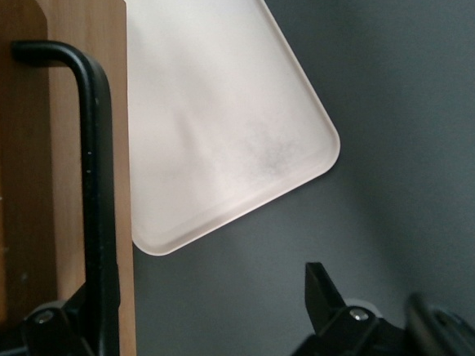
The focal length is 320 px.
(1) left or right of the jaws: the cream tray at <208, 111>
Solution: left
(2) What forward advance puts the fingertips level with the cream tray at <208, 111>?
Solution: 22.2 cm
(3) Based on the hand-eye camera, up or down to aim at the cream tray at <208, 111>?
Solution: up
